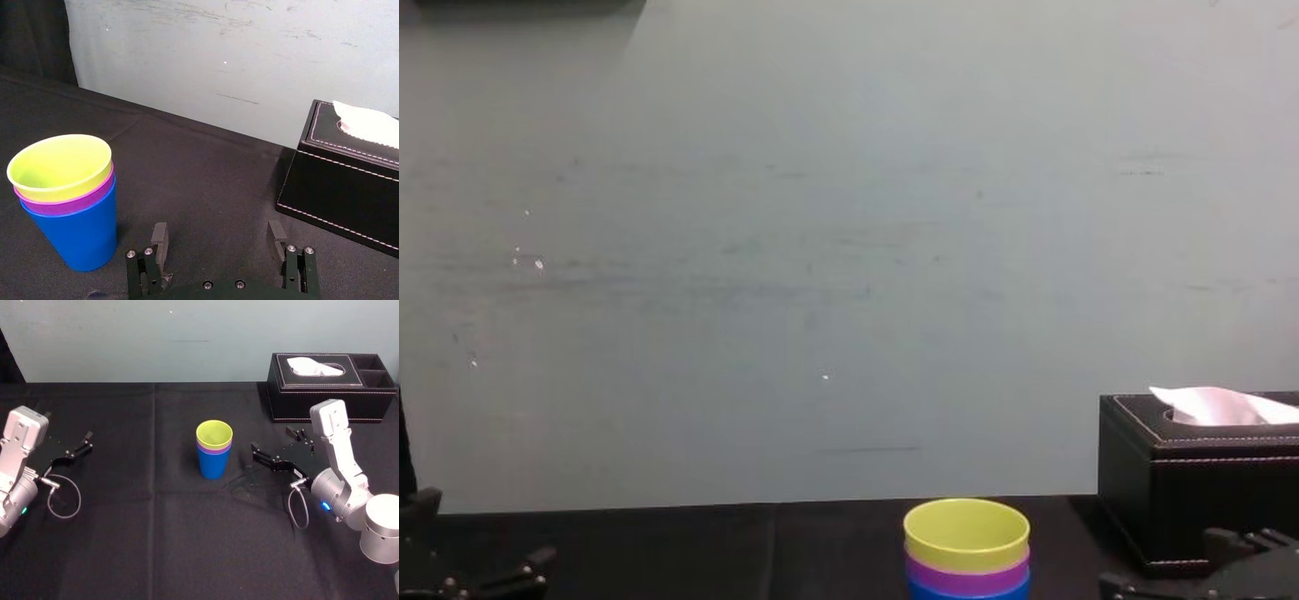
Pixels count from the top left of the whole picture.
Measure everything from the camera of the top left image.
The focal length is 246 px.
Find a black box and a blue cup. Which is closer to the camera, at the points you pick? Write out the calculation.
Black box: pixel (349, 187), depth ≈ 23.0 cm
Blue cup: pixel (77, 234), depth ≈ 17.1 cm
Depths: 17.1 < 23.0
Answer: blue cup
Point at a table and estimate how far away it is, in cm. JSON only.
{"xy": [206, 168], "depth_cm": 33.9}
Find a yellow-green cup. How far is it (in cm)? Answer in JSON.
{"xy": [60, 166], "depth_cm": 19.4}
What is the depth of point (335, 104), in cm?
26.2
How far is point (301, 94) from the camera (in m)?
0.591
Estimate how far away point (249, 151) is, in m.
0.381
